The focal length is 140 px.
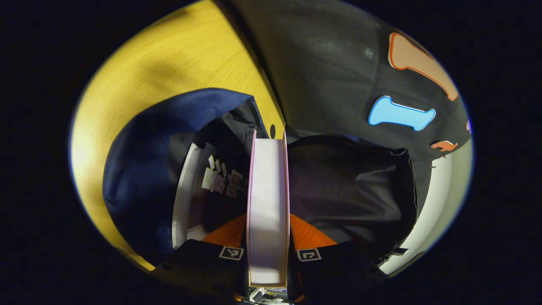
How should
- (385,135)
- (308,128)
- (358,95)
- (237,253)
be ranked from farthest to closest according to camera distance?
(308,128) → (385,135) → (358,95) → (237,253)

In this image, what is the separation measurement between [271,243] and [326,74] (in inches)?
15.45

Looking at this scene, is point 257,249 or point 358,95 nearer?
point 257,249

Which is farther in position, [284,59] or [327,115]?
[327,115]

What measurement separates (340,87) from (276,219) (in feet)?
1.264

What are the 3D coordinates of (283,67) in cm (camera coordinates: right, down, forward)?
(3.5, -27.3, 30.1)

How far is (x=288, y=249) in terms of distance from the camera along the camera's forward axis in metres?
0.080

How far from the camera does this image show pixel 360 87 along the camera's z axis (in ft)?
0.869

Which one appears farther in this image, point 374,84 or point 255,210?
point 374,84

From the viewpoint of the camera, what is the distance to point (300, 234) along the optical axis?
90mm

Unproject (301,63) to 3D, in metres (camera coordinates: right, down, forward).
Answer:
(0.077, -0.262, 0.264)

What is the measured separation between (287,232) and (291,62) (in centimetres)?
38.8

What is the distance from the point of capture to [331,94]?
342 millimetres

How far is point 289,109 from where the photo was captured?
1.704ft

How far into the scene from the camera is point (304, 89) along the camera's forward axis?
366 mm

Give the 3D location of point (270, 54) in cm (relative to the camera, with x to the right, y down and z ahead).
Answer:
(-0.2, -30.1, 26.5)

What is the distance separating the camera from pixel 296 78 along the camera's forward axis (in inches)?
12.92

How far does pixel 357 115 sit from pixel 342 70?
214mm

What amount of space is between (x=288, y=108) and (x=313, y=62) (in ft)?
0.901

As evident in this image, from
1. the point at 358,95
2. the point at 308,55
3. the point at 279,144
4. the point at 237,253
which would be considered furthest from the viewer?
the point at 358,95

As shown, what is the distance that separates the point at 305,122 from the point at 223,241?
0.577 metres

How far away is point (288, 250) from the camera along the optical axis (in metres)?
0.078

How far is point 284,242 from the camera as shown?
0.090m
